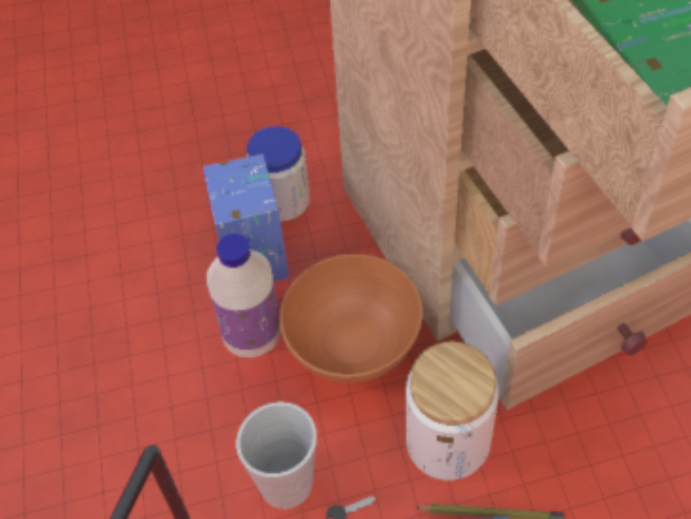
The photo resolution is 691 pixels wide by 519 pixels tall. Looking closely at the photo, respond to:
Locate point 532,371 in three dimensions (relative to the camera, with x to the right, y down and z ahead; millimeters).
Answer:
(181, 108, 932)

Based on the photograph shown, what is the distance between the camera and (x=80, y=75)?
1293mm

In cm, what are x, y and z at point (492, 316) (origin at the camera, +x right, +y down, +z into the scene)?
(14.1, 5.5, 92.5)

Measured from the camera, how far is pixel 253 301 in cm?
96.3

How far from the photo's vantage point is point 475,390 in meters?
0.864

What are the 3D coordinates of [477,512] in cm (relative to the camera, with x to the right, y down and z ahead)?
(12.6, 23.5, 92.8)

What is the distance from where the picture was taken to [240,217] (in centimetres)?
99.1

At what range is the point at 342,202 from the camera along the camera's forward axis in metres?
1.154

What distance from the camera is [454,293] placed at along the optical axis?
993 millimetres

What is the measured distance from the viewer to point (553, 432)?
97.5 centimetres

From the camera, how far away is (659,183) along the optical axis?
0.539m

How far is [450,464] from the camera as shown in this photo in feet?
3.019
